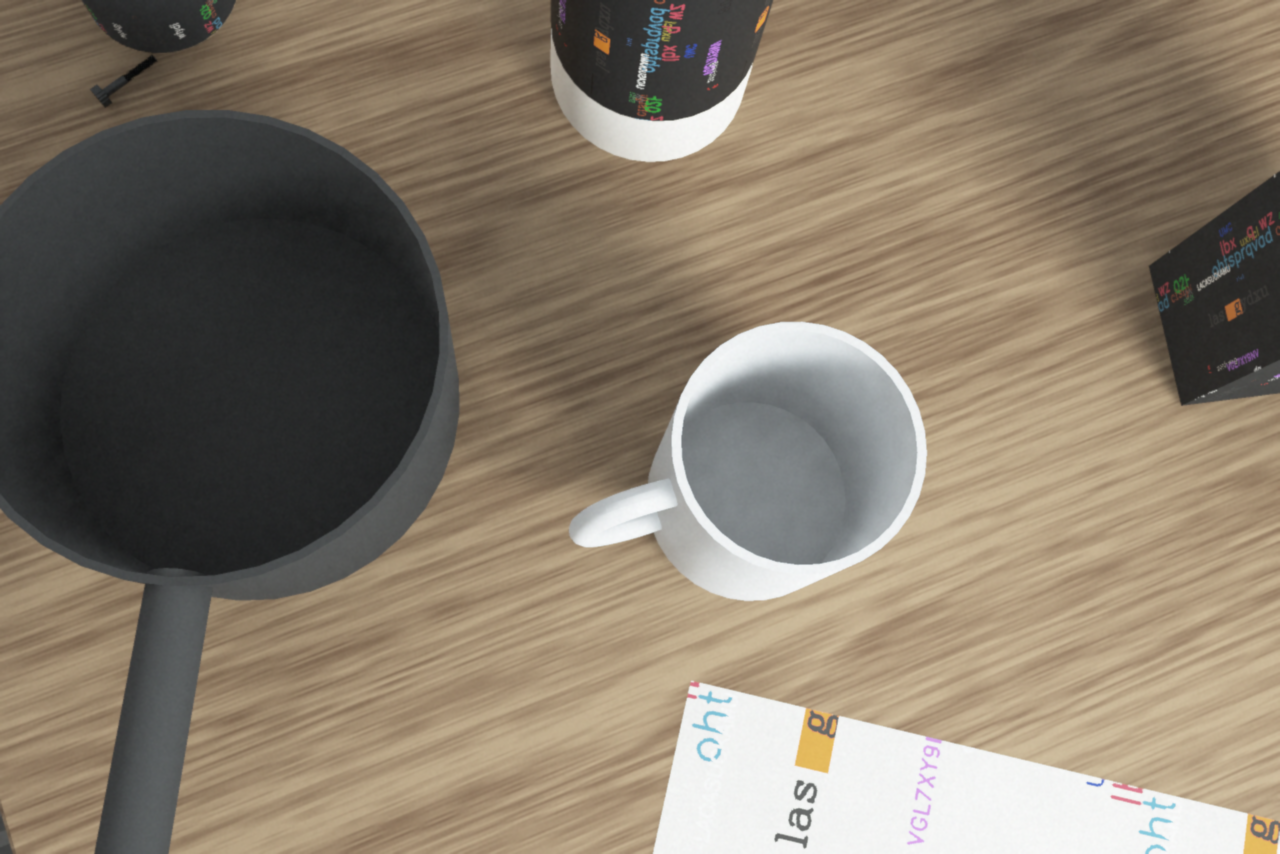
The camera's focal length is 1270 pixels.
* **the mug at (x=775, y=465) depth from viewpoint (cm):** 53.4
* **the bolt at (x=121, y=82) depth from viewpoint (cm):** 54.7
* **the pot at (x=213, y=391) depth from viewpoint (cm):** 52.4
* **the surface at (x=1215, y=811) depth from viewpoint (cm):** 52.0
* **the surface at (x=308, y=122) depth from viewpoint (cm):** 55.6
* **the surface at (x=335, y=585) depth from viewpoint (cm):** 51.5
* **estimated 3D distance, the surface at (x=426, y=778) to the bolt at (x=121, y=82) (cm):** 32.3
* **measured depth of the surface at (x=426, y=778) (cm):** 50.1
